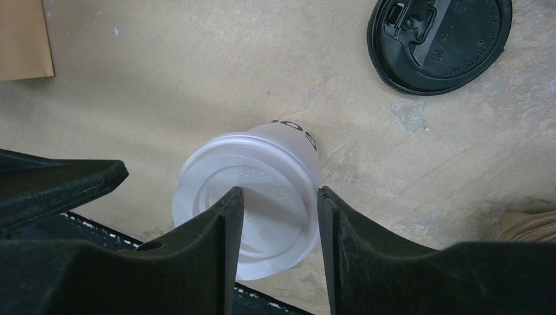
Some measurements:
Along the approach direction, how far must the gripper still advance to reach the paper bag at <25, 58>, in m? 0.154
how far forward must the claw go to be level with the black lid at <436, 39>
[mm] 102
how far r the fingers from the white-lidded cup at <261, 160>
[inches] 0.8
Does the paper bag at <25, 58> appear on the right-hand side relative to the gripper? No
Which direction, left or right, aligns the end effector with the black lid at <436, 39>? right
